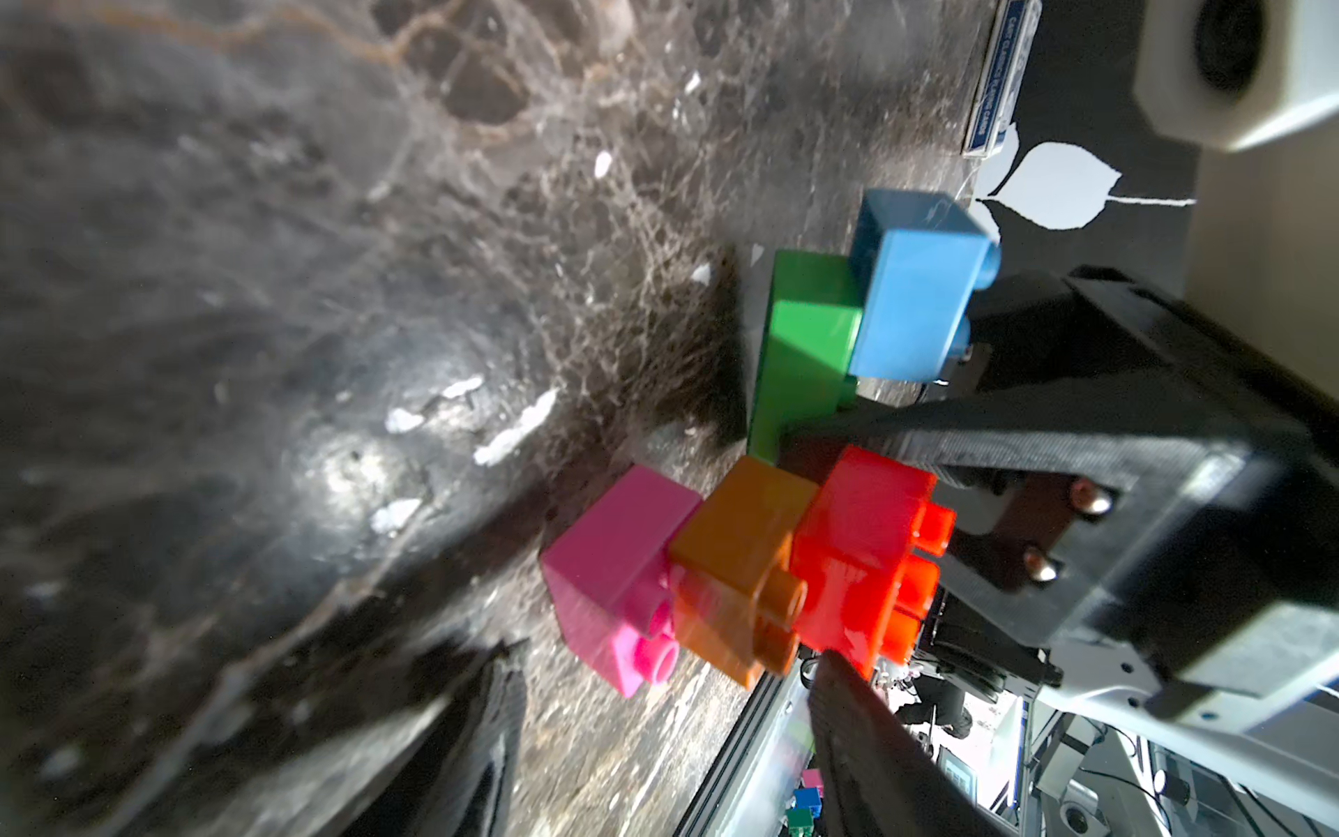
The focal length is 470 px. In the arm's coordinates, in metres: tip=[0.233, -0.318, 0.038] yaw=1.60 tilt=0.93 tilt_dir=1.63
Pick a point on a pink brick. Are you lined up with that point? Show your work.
Pink brick: pixel (616, 572)
Where the gripper would land if lowered vertically: (651, 667)
Offset right in the image ≈ -0.001 m
Offset up in the image ≈ 0.020 m
Image right, in the arm's axes = (cos(yaw), sin(yaw)) = (cos(1.60), sin(1.60)) = (-0.029, 1.000)
Image up, in the arm's axes = (-sin(yaw), cos(yaw)) = (-1.000, -0.029)
Move = offset right × image right + offset up × image up = -0.001 × (-0.029, 1.000) + 0.020 × (-1.000, -0.029) = (-0.020, -0.002) m
Target = tip + move = (0.233, -0.318) + (-0.020, -0.002) = (0.213, -0.320) m
Length of the move = √((-0.020)² + (-0.002)²) = 0.02010 m
Lined up (within 0.02 m)? 0.02010 ≥ 0.02, so no
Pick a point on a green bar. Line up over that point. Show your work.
Green bar: pixel (803, 348)
Where the gripper would land if lowered vertically: (651, 667)
Offset right in the image ≈ 0.052 m
Offset up in the image ≈ 0.050 m
Image right, in the arm's axes = (cos(yaw), sin(yaw)) = (cos(1.60), sin(1.60)) = (-0.029, 1.000)
Image up, in the arm's axes = (-sin(yaw), cos(yaw)) = (-1.000, -0.029)
Move = offset right × image right + offset up × image up = 0.052 × (-0.029, 1.000) + 0.050 × (-1.000, -0.029) = (-0.052, 0.051) m
Target = tip + move = (0.233, -0.318) + (-0.052, 0.051) = (0.181, -0.267) m
Length of the move = √((-0.052)² + 0.051²) = 0.073 m
Already lined up (within 0.02 m)? 0.073 ≥ 0.02, so no
